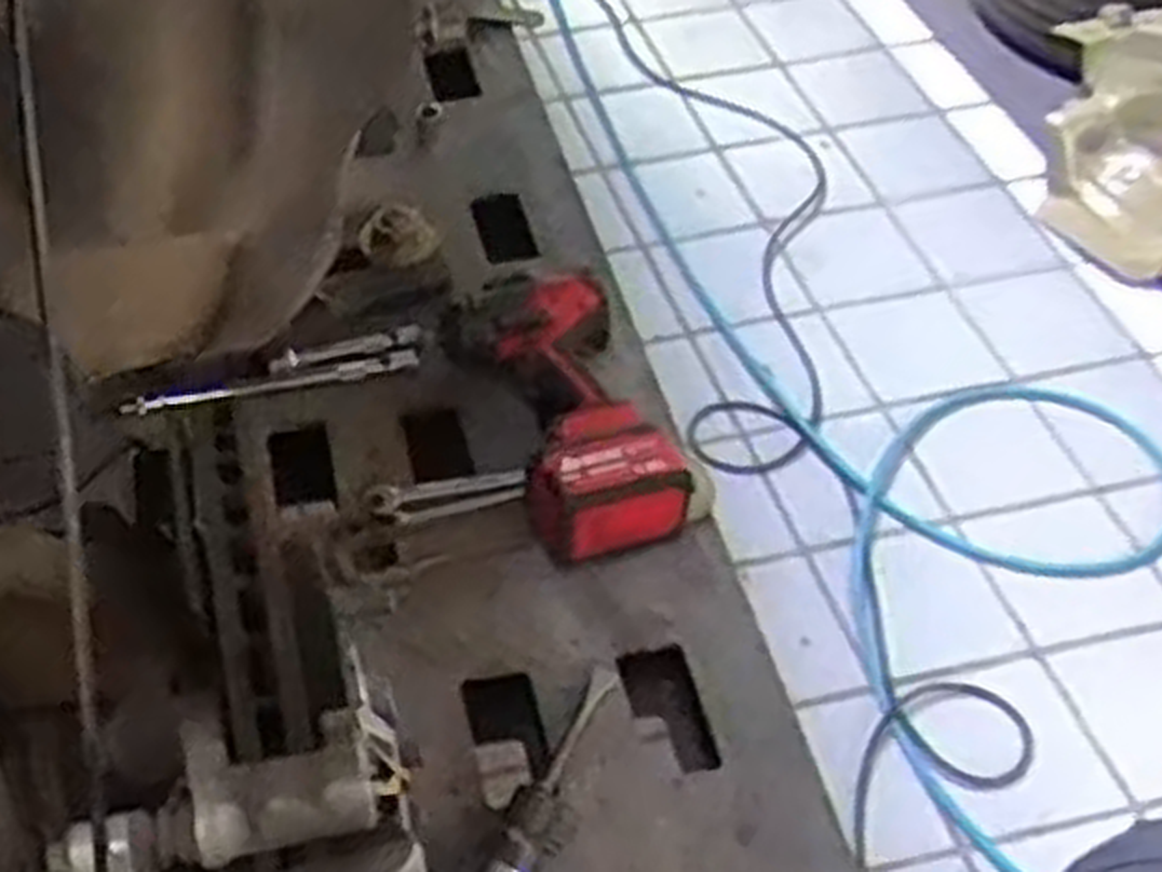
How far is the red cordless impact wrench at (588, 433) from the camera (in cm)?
115.0
